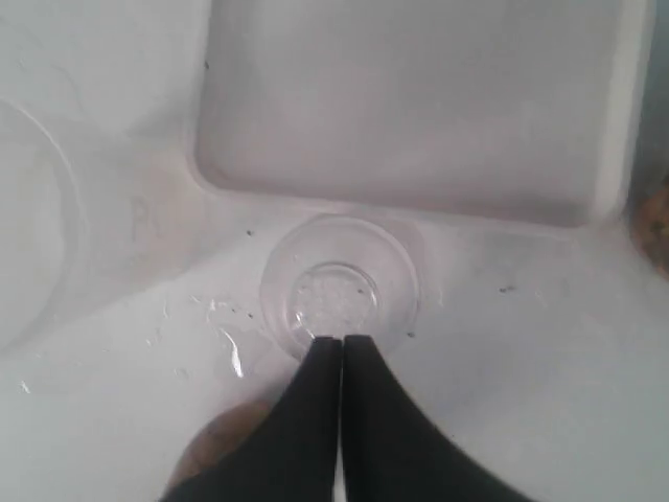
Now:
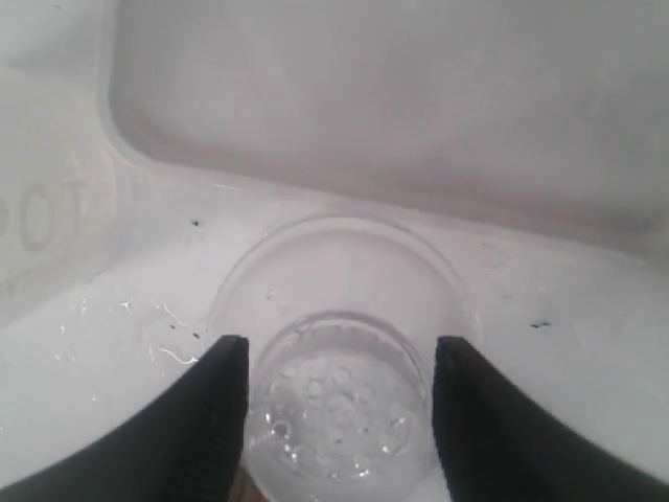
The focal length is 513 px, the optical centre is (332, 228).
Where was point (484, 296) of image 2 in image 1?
[460, 271]
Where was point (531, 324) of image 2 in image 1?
[499, 289]
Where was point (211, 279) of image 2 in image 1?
[259, 272]
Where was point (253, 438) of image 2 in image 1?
[301, 331]
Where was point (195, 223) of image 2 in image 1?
[248, 232]
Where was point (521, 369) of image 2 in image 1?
[493, 326]
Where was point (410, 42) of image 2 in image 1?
[390, 95]
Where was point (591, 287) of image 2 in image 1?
[537, 258]
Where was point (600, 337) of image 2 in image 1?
[550, 296]
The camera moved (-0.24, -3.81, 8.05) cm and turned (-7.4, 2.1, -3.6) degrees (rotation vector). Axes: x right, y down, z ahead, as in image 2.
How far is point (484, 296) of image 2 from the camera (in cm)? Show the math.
Same point in image 1: (460, 271)
Lens distortion: small
With the camera's turn undone = (460, 271) rotated by (7.4, -2.1, 3.6) degrees = (439, 212)
Shift in y = 212 - 296 = -84 px
Pixels from centre = 212 - 228 = -16 px
Depth = (focal length * move down - pixels from centre * move ahead) / shift = (513 * (-3.81) - (-16) * 8.05) / (-84) = (-1954.53 - (-128.8)) / (-84) = -1825.73 / (-84) = 21.7 cm
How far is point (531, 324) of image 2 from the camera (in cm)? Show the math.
Same point in image 1: (499, 289)
Lens distortion: small
With the camera's turn undone = (499, 289) rotated by (7.4, -2.1, 3.6) degrees = (475, 232)
Shift in y = 232 - 324 = -92 px
Pixels from centre = 232 - 228 = 4 px
Depth = (focal length * move down - pixels from centre * move ahead) / shift = (513 * (-3.81) - 4 * 8.05) / (-92) = (-1954.53 - 32.2) / (-92) = -1986.73 / (-92) = 21.6 cm
